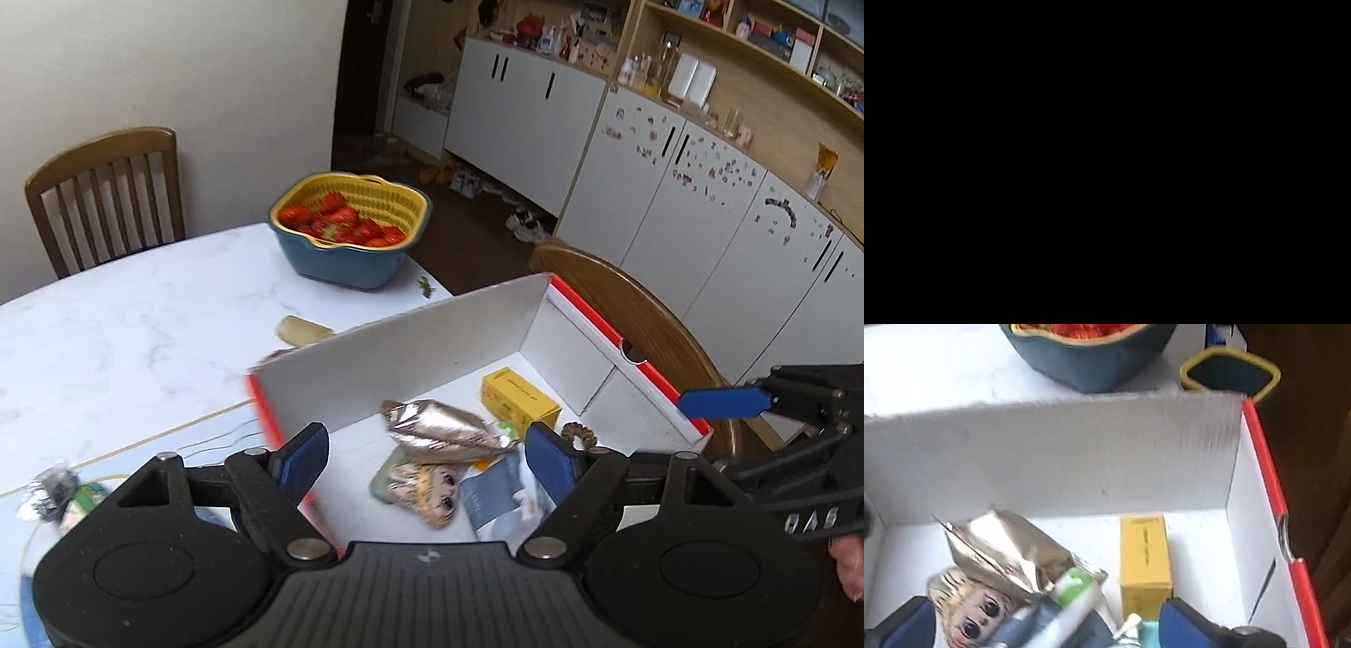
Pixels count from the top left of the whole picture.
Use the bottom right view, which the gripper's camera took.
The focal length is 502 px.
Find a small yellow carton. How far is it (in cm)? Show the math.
Position in the image: (1145, 563)
Edges: (1119, 569), (1171, 565)
Size in the image = sqrt((1171 - 1119)^2 + (569 - 565)^2) = 52 px
Real size: about 3.1 cm
Distance from the camera = focal length * real size / size in the image = 502 * 3.1 / 52 = 29.9 cm
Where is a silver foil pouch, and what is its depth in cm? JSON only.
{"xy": [1004, 549], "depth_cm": 29.5}
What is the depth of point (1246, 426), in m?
0.290
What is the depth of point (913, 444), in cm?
33.2
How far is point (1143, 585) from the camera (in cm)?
27.9
